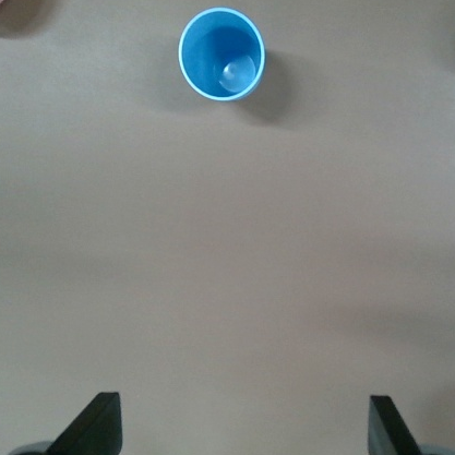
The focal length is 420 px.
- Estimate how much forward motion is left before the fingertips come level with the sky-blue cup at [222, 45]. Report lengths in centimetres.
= 32.1
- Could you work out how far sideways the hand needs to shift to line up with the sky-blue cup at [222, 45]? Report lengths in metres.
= left: 0.045
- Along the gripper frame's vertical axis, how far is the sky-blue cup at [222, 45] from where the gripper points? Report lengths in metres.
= up: 0.247
